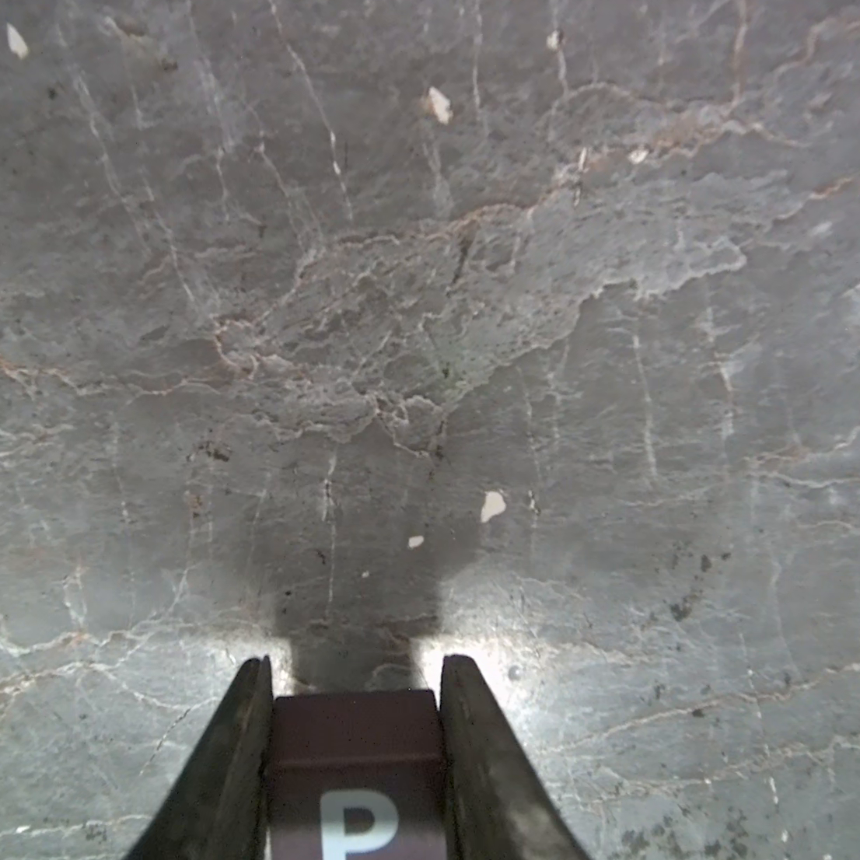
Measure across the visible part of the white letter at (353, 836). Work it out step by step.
Real size ≈ 1.1 cm
Edges: (321, 837), (394, 835)
Apparent size = sqrt((394 - 321)^2 + (837 - 835)^2) = 73 px
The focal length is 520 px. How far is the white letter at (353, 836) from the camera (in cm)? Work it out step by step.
Depth = focal length * real size / apparent size = 520 * 1.1 / 73 = 7.8 cm
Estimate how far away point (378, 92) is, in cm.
8.9
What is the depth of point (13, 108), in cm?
9.0
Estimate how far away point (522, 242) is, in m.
0.09
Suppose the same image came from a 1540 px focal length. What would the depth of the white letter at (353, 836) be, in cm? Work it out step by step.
Depth = focal length * real size / apparent size = 1540 * 1.1 / 73 = 23.2 cm
